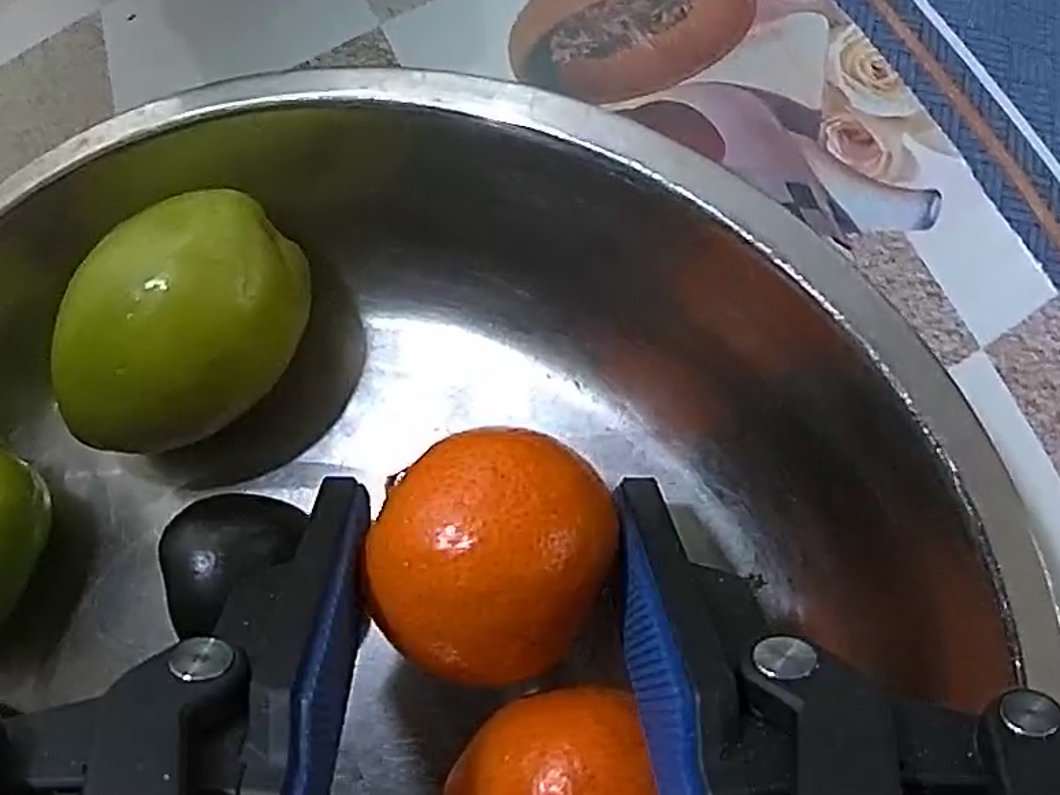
Does a 1.2 centimetres opening suffice to grasp the orange at x=495, y=541 across its width?
No.
The orange at x=495, y=541 is how far from the camera? [cm]
Roughly 9.6 centimetres.
Please tell me the depth of the steel bowl at x=519, y=256 as seen from the camera. [cm]
13.6 centimetres or so.
